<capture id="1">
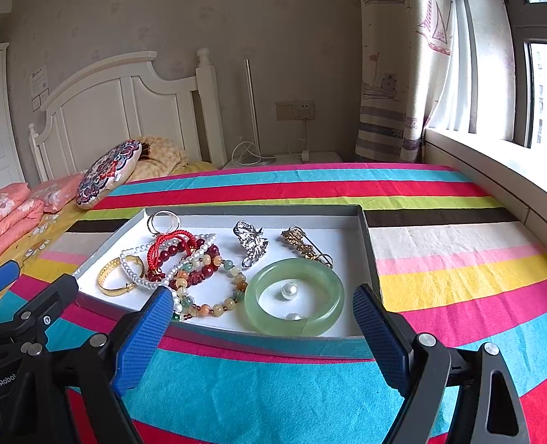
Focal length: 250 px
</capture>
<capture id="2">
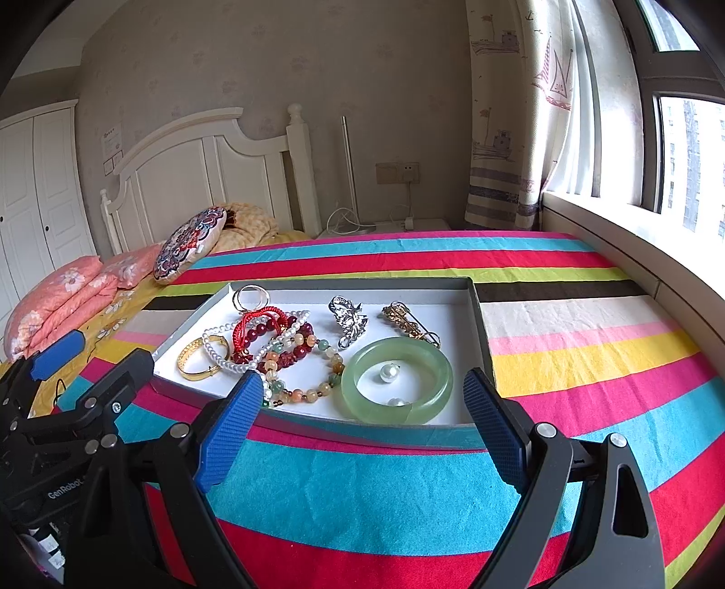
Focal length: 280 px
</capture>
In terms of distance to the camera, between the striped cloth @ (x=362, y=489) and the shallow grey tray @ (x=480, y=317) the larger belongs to the shallow grey tray.
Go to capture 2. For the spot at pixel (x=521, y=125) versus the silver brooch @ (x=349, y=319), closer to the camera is the silver brooch @ (x=349, y=319).
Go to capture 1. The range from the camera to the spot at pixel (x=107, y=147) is 45.7 in.
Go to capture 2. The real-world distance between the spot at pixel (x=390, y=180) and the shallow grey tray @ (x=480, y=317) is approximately 39.1 in.
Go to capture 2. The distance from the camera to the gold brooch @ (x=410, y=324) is 9.8 in.
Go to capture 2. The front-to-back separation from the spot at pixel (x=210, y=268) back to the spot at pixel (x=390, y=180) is 22.7 in.
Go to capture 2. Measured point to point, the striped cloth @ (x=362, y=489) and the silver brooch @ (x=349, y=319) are 6.2 in apart.
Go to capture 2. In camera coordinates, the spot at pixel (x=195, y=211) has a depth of 46.3 in.
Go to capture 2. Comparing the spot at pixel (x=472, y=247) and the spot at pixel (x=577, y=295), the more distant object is the spot at pixel (x=472, y=247).
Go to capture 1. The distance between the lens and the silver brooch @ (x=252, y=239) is 10.4 in.
